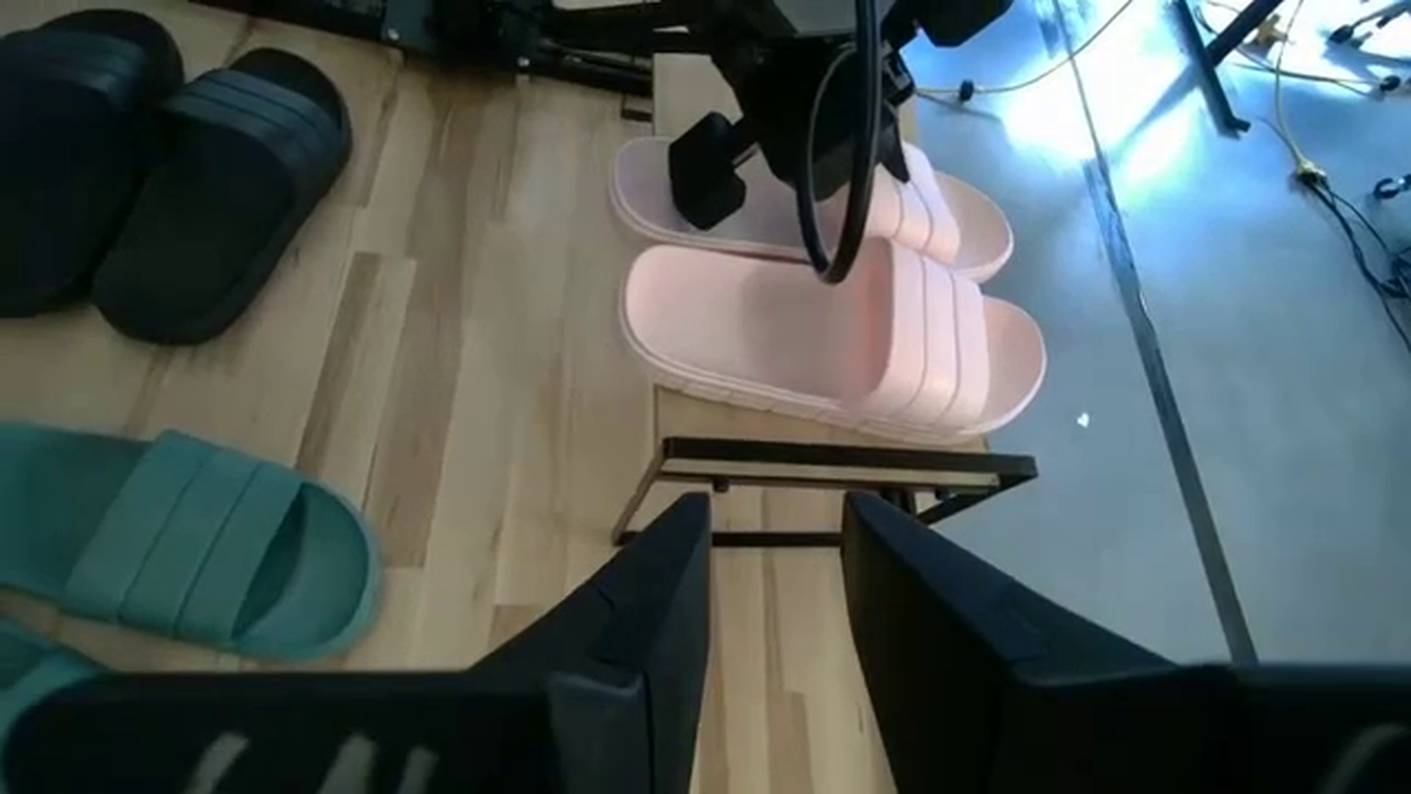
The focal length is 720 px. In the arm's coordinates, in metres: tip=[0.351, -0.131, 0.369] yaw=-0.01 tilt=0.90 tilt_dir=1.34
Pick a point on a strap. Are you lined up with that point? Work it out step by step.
Strap: pixel (217, 596)
Where the gripper would land if lowered vertically: (568, 726)
Offset right in the image ≈ -0.190 m
Offset up in the image ≈ 0.050 m
Image right, in the arm's axes = (cos(yaw), sin(yaw)) = (cos(-0.01), sin(-0.01)) = (1.000, -0.010)
Image up, in the arm's axes = (-sin(yaw), cos(yaw)) = (0.010, 1.000)
Move = offset right × image right + offset up × image up = -0.190 × (1.000, -0.010) + 0.050 × (0.010, 1.000) = (-0.190, 0.052) m
Target = tip + move = (0.351, -0.131) + (-0.190, 0.052) = (0.161, -0.079) m
Distance to move = √((-0.190)² + 0.052²) = 0.197 m
Lined up (within 0.02 m)? 0.197 ≥ 0.02, so no
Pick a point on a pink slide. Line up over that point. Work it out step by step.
Pink slide: pixel (889, 353)
Where the gripper would land if lowered vertically: (568, 726)
Offset right in the image ≈ 0.120 m
Offset up in the image ≈ 0.155 m
Image right, in the arm's axes = (cos(yaw), sin(yaw)) = (cos(-0.01), sin(-0.01)) = (1.000, -0.010)
Image up, in the arm's axes = (-sin(yaw), cos(yaw)) = (0.010, 1.000)
Move = offset right × image right + offset up × image up = 0.120 × (1.000, -0.010) + 0.155 × (0.010, 1.000) = (0.122, 0.154) m
Target = tip + move = (0.351, -0.131) + (0.122, 0.154) = (0.473, 0.023) m
Distance to move = √(0.122² + 0.154²) = 0.196 m
Lined up before the move (within 0.02 m)? 0.196 ≥ 0.02, so no
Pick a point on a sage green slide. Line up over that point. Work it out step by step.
Sage green slide: pixel (179, 539)
Where the gripper would land if lowered vertically: (568, 726)
Offset right in the image ≈ -0.212 m
Offset up in the image ≈ 0.076 m
Image right, in the arm's axes = (cos(yaw), sin(yaw)) = (cos(-0.01), sin(-0.01)) = (1.000, -0.010)
Image up, in the arm's axes = (-sin(yaw), cos(yaw)) = (0.010, 1.000)
Move = offset right × image right + offset up × image up = -0.212 × (1.000, -0.010) + 0.076 × (0.010, 1.000) = (-0.211, 0.078) m
Target = tip + move = (0.351, -0.131) + (-0.211, 0.078) = (0.140, -0.053) m
Distance to move = √((-0.211)² + 0.078²) = 0.225 m
Lined up before the move (within 0.02 m)? 0.225 ≥ 0.02, so no
